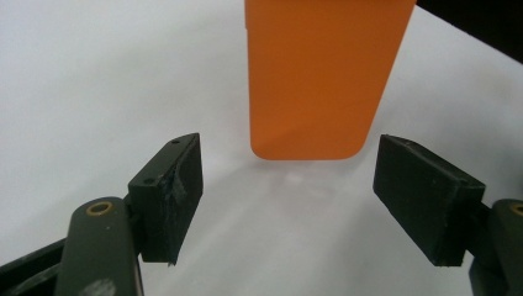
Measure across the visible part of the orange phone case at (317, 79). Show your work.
Real span ≈ 7.2 cm
Edges: (249, 79), (386, 79)
Apparent span = 386 - 249 = 137 px
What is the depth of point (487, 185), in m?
0.23
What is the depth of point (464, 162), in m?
0.24
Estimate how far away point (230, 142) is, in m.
0.20
